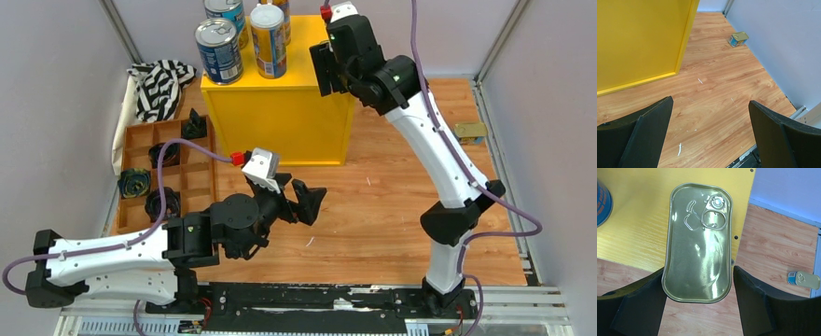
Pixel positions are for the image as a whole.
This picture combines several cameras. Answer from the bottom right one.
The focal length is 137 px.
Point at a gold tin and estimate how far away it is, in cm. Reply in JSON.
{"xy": [699, 244], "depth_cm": 13.4}
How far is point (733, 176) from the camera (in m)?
0.185
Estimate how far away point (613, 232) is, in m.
0.152
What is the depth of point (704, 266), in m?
0.130
